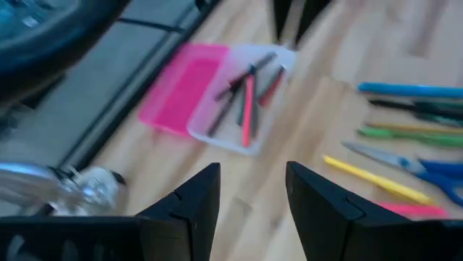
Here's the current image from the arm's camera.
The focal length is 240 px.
- Is the yellow pen located at (391, 185) less than 50 centimetres away from the gripper tips or not?
A) Yes
B) No
- A
- In image terms, is the green pen located at (451, 141) left of the end effector?
A) No
B) Yes
- A
- The green pen located at (451, 141) — how far ahead of the fingertips along the approach axis?
A) 64.1 centimetres
B) 34.5 centimetres
C) 18.6 centimetres
D) 10.0 centimetres
- C
